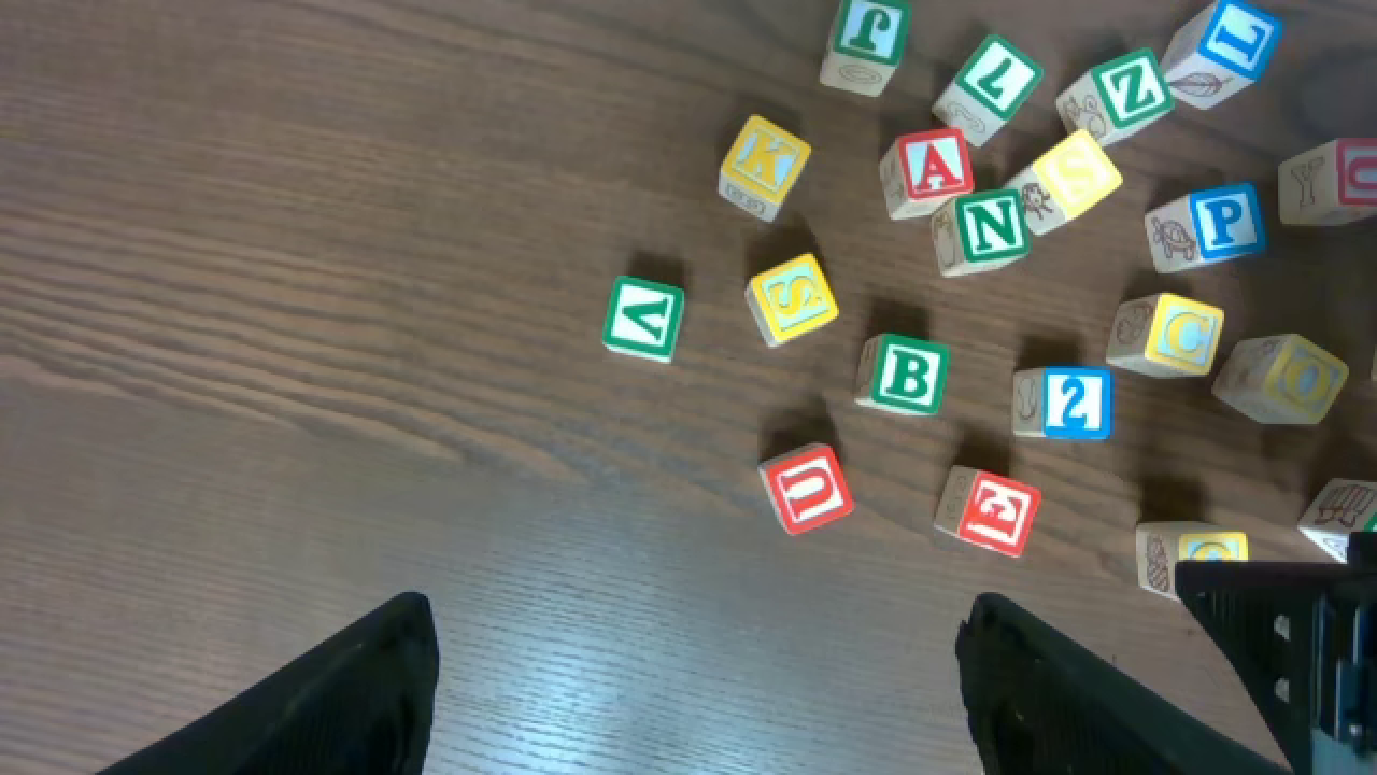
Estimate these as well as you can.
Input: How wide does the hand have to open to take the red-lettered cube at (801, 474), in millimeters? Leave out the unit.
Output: 33
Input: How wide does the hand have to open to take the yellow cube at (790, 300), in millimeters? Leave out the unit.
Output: 33
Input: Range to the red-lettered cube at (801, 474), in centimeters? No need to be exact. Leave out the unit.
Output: 29
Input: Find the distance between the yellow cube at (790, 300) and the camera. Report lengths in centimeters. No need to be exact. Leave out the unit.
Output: 30
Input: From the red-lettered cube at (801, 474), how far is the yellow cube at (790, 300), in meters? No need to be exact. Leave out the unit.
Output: 0.07
